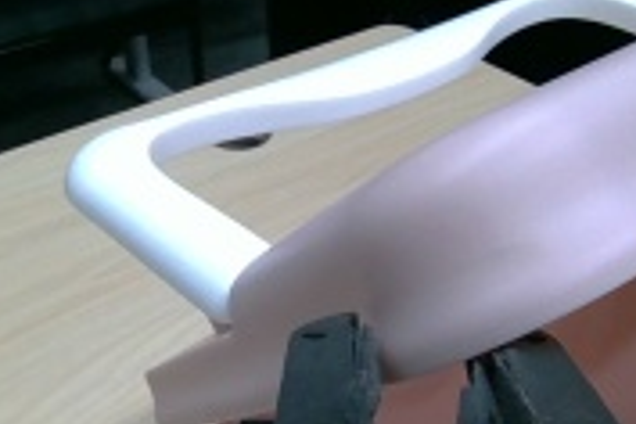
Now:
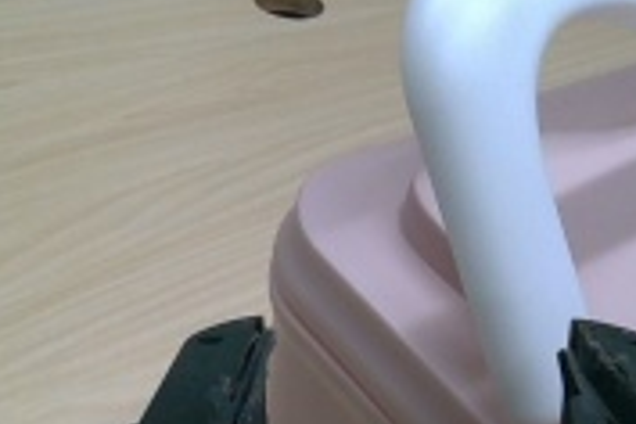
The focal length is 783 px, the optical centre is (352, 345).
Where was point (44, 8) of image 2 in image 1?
[19, 179]
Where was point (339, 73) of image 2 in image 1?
[290, 198]
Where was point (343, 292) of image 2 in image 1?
out of view
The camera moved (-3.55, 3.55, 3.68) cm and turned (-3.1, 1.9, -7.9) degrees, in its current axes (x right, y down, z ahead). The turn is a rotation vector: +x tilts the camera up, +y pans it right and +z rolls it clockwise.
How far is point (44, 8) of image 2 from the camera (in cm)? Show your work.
Match in image 1: (19, 179)
Lens distortion: small
Corrected for the turn = (19, 179) rotated by (3.1, -1.9, 7.9) degrees = (13, 84)
Parallax in y = 84 - 8 = 76 px
Pixels from centre = 84 - 345 = -261 px
Depth = (focal length · move down - pixels from centre · move ahead) / parallax = (783 · 3.55 - (-261) · 3.68) / 76 = (2779.65 - (-960.48)) / 76 = 3740.13 / 76 = 49.2 cm
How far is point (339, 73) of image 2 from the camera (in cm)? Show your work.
Match in image 1: (290, 198)
Lens distortion: small
Corrected for the turn = (290, 198) rotated by (3.1, -1.9, 7.9) degrees = (287, 144)
Parallax in y = 144 - 73 = 71 px
Pixels from centre = 144 - 345 = -201 px
Depth = (focal length · move down - pixels from centre · move ahead) / parallax = (783 · 3.55 - (-201) · 3.68) / 71 = (2779.65 - (-739.68)) / 71 = 3519.33 / 71 = 49.6 cm
